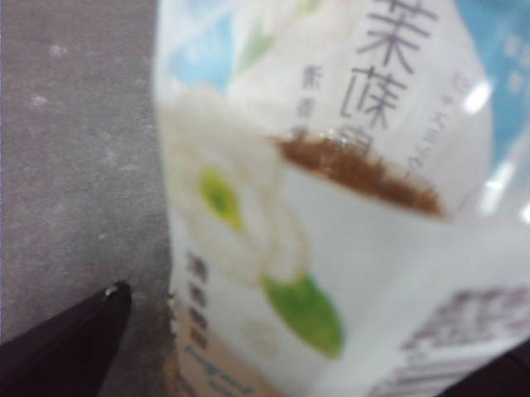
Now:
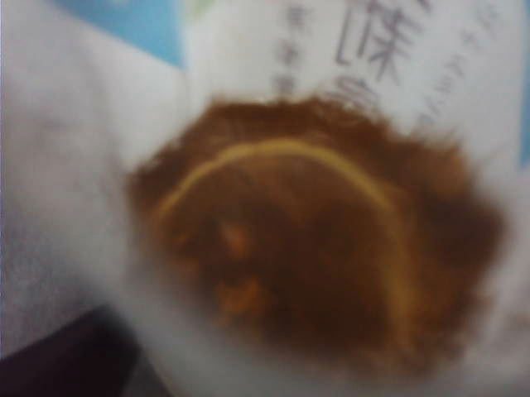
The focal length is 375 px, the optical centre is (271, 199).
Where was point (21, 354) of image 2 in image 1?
on the gripper
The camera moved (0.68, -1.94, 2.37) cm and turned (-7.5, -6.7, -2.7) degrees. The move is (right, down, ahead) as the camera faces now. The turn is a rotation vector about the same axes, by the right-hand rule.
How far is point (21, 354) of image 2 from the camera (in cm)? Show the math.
Match in image 1: it moves with the camera, so can't triangulate
Depth by eye ≈ 8.1 cm
